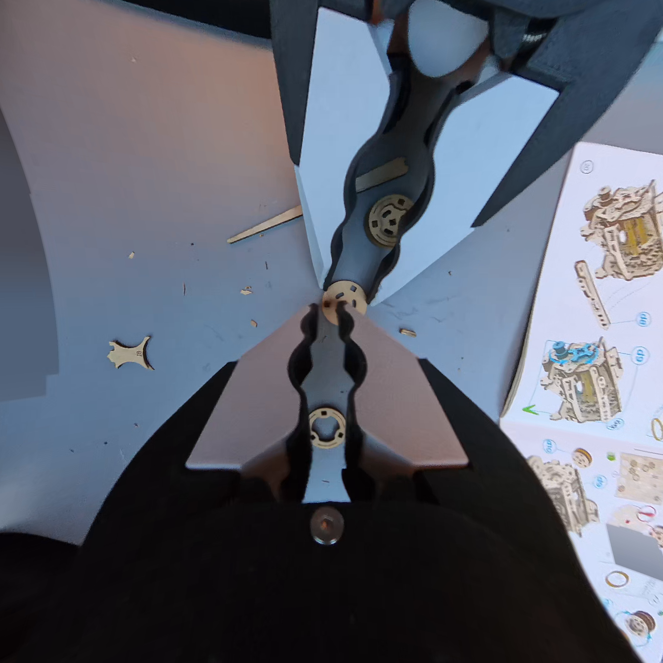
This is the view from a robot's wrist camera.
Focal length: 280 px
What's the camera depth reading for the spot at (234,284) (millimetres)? 160
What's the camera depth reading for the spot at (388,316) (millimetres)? 159
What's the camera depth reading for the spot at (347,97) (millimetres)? 85
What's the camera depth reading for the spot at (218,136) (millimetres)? 149
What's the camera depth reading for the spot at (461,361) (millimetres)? 161
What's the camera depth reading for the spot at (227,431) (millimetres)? 72
